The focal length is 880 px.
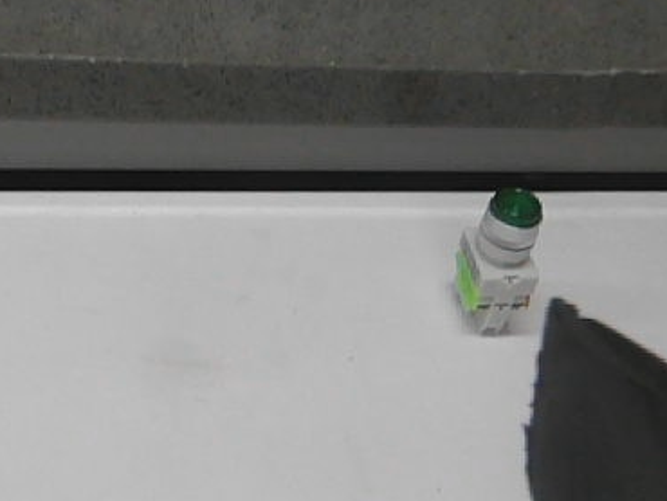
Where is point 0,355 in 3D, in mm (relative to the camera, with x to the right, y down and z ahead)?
(-160, 51, 420)

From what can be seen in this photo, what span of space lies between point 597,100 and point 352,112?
0.14m

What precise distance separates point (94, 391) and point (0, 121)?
165mm

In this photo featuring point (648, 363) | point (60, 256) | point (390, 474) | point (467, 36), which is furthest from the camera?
point (467, 36)

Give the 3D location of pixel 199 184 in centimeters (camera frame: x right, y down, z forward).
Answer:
(-8.2, -4.0, 53.5)

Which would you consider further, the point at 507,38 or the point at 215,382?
the point at 507,38

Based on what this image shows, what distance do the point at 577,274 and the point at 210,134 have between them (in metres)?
0.23

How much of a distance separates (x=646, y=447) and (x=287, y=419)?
34.6cm

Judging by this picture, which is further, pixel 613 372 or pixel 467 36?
pixel 467 36

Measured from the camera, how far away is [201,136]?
0.51 meters

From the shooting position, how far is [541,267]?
0.53m

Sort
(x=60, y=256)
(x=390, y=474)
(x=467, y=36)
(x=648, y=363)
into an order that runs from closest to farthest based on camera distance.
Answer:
(x=648, y=363), (x=390, y=474), (x=60, y=256), (x=467, y=36)

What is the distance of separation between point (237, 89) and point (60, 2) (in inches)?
4.42

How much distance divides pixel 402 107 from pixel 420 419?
17.2 centimetres

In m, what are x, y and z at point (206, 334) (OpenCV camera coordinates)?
(-0.065, 0.043, 0.452)

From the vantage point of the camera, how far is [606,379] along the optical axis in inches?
3.80

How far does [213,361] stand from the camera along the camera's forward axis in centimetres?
44.1

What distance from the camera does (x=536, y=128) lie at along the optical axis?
1.738ft

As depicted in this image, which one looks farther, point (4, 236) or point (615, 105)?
point (615, 105)

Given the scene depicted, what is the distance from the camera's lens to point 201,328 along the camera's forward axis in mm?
454

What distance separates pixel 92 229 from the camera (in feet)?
1.60

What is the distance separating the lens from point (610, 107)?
0.53 meters

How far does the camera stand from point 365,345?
467 millimetres
